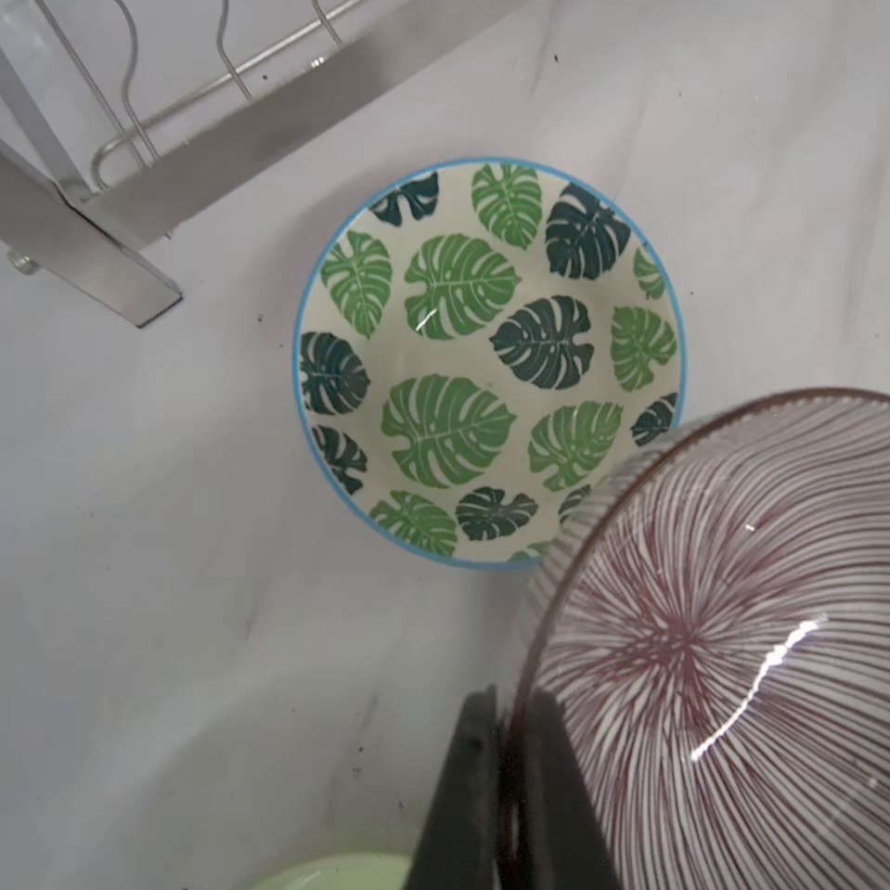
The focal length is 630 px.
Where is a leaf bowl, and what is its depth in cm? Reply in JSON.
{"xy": [488, 365], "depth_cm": 24.1}
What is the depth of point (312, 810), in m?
0.216
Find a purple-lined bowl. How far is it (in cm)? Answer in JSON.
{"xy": [806, 673], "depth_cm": 13.9}
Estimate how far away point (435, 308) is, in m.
0.242
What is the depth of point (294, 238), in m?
0.260
